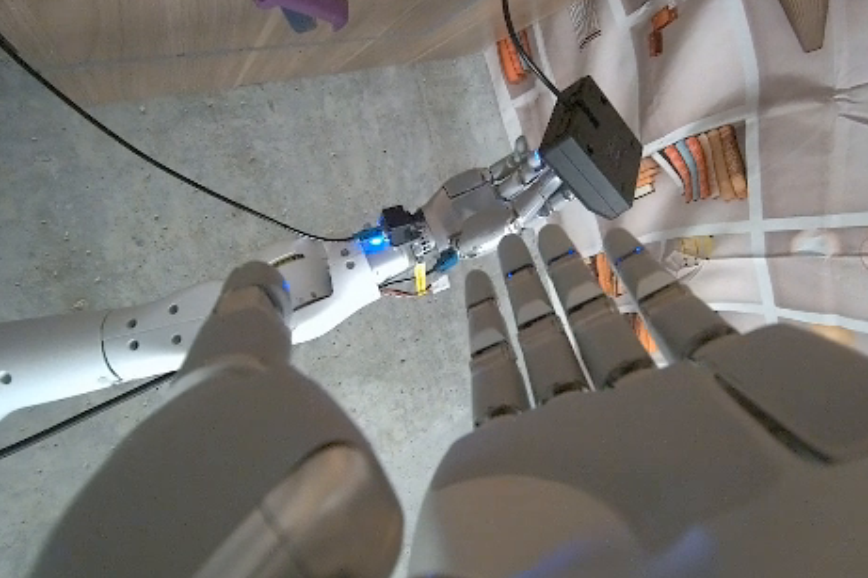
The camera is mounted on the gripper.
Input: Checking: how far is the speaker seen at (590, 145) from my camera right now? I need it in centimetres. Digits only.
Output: 35.4
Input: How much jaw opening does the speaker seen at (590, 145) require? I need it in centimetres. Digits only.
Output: 10.8
